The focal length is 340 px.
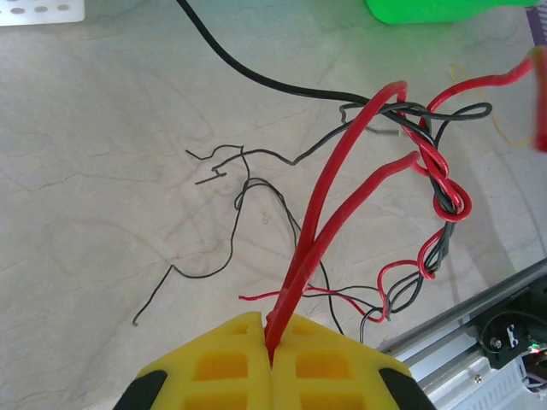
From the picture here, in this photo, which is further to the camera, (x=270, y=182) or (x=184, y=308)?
(x=270, y=182)

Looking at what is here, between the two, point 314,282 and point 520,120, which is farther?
point 520,120

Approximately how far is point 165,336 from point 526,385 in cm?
49.3

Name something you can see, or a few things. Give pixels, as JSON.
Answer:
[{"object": "red cable", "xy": [355, 199]}, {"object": "twisted knot", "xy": [444, 192]}]

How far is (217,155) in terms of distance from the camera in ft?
1.020

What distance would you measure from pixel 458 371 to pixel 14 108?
527 millimetres

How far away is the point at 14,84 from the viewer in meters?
0.250

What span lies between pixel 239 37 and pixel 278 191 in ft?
0.528

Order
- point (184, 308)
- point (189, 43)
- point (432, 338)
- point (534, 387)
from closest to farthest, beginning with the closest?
1. point (184, 308)
2. point (189, 43)
3. point (432, 338)
4. point (534, 387)

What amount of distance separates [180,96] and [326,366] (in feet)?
0.926

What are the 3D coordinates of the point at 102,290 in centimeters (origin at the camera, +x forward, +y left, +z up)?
(25.7, 12.8, -6.5)

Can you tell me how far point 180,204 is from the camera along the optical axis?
0.954ft

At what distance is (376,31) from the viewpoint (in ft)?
1.378

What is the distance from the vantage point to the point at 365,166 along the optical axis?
384 mm

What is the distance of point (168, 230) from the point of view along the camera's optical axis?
0.284m

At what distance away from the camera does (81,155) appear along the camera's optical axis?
0.263m

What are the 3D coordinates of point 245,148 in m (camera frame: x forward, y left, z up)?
(0.324, 0.022, 0.056)

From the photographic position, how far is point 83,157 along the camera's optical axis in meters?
0.263
